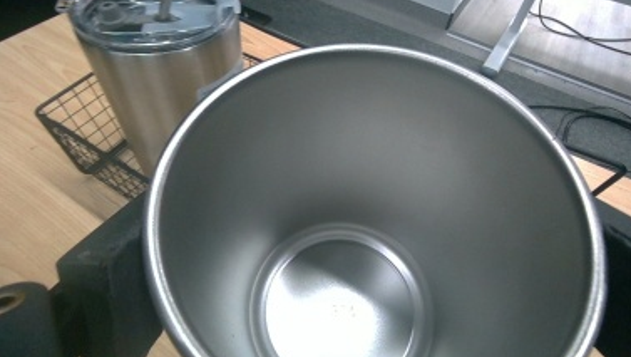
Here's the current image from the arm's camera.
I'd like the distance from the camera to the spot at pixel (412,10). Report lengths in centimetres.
165.6 cm, roughly.

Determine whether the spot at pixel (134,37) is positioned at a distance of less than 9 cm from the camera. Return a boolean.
false

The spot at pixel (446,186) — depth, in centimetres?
It's roughly 9.4 cm from the lens.

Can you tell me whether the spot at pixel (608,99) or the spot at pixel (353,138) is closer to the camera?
The spot at pixel (353,138) is closer to the camera.

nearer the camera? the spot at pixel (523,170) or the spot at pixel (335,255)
The spot at pixel (523,170), by the look of it.

